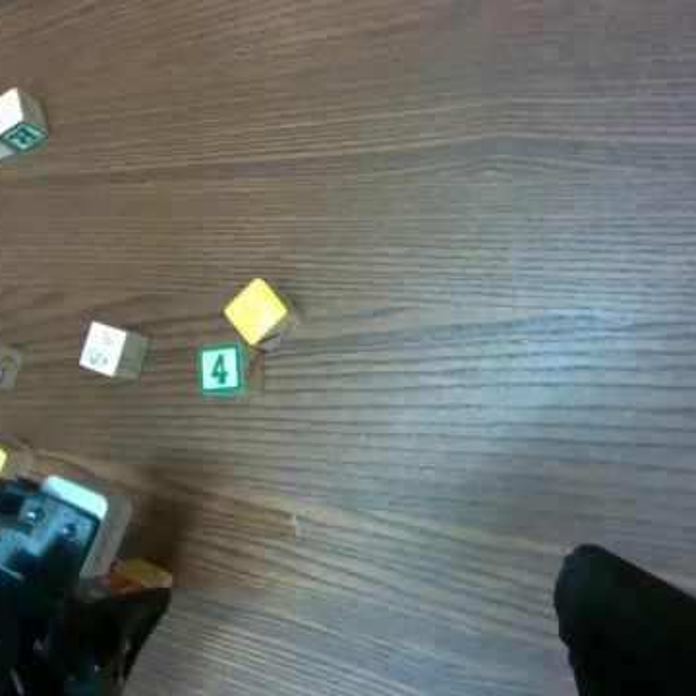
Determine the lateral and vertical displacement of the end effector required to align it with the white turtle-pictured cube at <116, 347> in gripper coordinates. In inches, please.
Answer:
It's 3.7 inches to the left and 3.9 inches down.
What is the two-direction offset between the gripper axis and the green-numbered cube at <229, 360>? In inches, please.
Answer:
The sideways and vertical offset from the gripper's axis to the green-numbered cube at <229, 360> is 0.8 inches to the left and 3.6 inches down.
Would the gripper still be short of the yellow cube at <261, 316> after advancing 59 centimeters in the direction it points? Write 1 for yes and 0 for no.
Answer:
0
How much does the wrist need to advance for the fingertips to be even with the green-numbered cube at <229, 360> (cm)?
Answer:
26.5 centimeters forward.
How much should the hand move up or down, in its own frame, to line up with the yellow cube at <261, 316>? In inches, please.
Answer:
In gripper coordinates, the vertical correction needed to align with the yellow cube at <261, 316> is 2.6 inches down.
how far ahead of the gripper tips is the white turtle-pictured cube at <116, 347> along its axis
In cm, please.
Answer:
30.0 centimeters.
